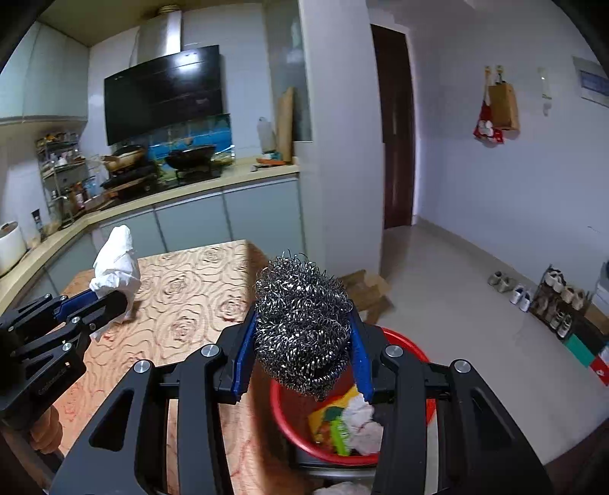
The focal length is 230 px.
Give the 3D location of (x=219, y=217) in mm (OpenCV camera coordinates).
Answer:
(-407, -161, 1094)

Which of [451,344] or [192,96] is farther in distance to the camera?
[192,96]

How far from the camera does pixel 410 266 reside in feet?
5.213

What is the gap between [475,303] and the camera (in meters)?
1.144

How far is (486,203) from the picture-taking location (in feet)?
4.524

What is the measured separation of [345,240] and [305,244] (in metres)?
0.308

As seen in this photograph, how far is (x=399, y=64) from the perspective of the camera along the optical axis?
1504 mm

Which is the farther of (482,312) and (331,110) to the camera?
(482,312)

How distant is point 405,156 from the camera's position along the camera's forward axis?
6.333ft

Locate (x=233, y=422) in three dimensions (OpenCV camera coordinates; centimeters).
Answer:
(-7.6, 19.0, 20.0)

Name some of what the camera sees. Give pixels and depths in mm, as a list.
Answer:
- steel wool scrubber (302, 316): 93 mm
- yellow wrapper (324, 419): 300 mm
- pale crumpled wad (363, 423): 242 mm

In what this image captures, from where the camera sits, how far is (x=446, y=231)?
186.4cm

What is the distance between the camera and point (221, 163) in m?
1.428

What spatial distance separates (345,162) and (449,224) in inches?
59.17

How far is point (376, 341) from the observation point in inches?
3.35

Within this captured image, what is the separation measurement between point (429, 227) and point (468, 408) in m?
2.388

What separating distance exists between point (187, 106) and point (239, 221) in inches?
34.66

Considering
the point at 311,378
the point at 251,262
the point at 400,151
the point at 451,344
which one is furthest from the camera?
the point at 400,151
